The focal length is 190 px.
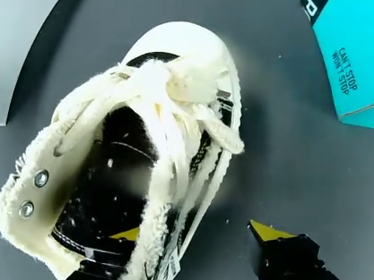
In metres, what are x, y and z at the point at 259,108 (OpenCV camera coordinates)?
(0.062, -0.028, 0.153)

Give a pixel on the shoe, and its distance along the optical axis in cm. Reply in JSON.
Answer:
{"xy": [140, 149], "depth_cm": 9.4}

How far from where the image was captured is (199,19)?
173 millimetres

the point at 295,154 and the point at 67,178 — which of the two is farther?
the point at 295,154

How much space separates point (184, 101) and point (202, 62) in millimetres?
28

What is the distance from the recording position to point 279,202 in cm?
14.0

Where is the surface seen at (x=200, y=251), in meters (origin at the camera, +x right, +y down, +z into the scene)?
(0.010, 0.092, 0.137)

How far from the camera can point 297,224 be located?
13.5cm

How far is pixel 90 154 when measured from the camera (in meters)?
0.093

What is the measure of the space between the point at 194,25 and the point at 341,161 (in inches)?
7.03

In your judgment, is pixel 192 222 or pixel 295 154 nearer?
pixel 192 222

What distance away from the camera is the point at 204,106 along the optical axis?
86 mm

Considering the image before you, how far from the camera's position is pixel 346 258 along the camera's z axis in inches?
4.78

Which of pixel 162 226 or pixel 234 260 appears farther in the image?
pixel 234 260

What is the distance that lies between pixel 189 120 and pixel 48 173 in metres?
0.072

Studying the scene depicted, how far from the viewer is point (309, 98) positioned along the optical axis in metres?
0.152

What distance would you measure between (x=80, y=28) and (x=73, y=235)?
0.240 metres

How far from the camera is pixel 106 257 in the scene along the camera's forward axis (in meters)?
0.061
